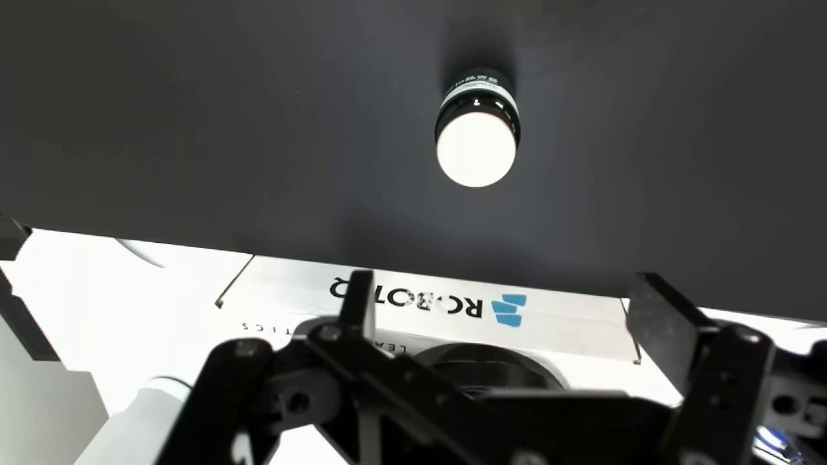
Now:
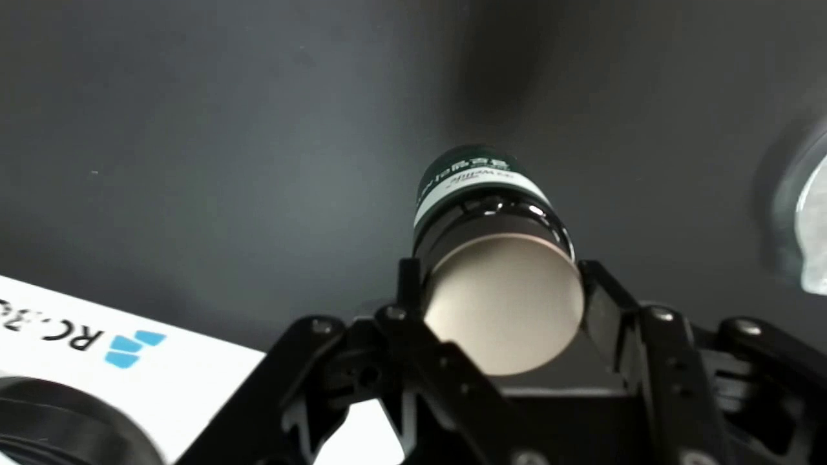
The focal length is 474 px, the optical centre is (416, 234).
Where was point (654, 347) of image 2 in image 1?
on the gripper
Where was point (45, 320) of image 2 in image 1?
[439, 298]
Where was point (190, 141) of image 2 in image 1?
[540, 123]
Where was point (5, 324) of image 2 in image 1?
[418, 306]
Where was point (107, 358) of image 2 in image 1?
[499, 320]
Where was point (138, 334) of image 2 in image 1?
[505, 298]
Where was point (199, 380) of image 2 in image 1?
[574, 326]
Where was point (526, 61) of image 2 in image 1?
out of view
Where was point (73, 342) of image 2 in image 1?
[469, 312]
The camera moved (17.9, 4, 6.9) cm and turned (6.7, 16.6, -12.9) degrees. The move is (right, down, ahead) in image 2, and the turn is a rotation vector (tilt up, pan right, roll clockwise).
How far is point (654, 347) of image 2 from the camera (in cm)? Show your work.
In image 1: it moves with the camera, so can't triangulate
Depth ≈ 10.2 cm
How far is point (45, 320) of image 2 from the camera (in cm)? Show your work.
In image 1: (439, 298)
Lens distortion: small
With the camera's turn undone = (439, 298) rotated by (-6.7, -16.6, 12.9) degrees = (277, 346)
Disparity in x = 277 - 45 = 232 px
Pixels from centre = 277 - 416 = -139 px
Depth = (focal length × move right - pixels from centre × move ahead) / disparity = (474 × 17.9 - (-139) × 6.9) / 232 = (8484.6 - (-959.1)) / 232 = 9443.7 / 232 = 40.7 cm
